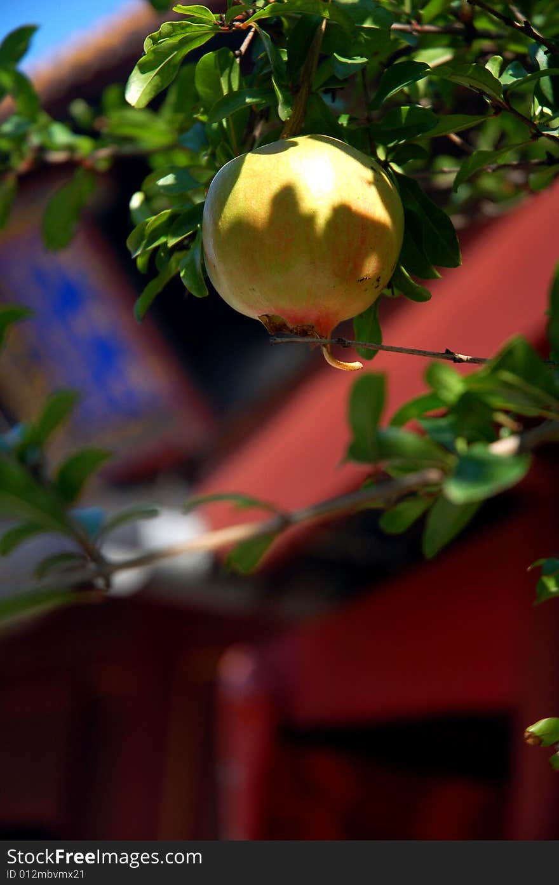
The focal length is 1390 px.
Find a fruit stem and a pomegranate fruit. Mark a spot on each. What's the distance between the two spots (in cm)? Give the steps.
Fruit stem: pixel (304, 86), depth ≈ 61.7 cm
Pomegranate fruit: pixel (302, 234), depth ≈ 57.1 cm
Offset in the image plane ≈ 7.3 cm
Depth offset = 61.7 - 57.1 = 4.6 cm
Straight-line distance = √(offset in the image plane² + depth offset²) = √(7.3² + 4.6²) = 8.6 cm
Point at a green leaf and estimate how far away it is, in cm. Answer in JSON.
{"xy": [230, 499], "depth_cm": 64.8}
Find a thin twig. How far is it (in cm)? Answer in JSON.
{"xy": [249, 531], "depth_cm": 60.7}
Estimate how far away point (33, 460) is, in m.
0.668
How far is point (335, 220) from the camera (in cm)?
57.4
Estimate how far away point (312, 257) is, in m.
0.577
